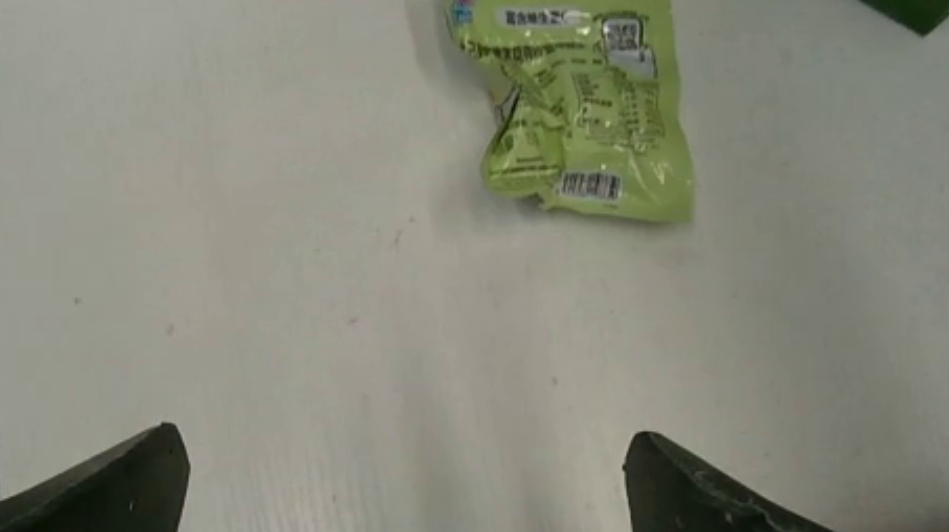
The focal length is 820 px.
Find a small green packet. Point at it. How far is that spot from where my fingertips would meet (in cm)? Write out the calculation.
Where the fingertips would meet: pixel (403, 451), depth ≈ 14.9 cm
Small green packet: pixel (575, 105), depth ≈ 27.3 cm
Ahead = object depth − fingertip depth = 27.3 − 14.9 = 12.4 cm
Right of the fingertips ≈ 5.2 cm
Down from the fingertips ≈ -10.1 cm
Distance = √(ahead² + right² + down²) = √(12.4² + 5.2² + (-10.1)²) = 16.8 cm
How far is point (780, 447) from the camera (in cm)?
26.4
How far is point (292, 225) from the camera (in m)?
0.30
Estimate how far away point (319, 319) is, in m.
0.29
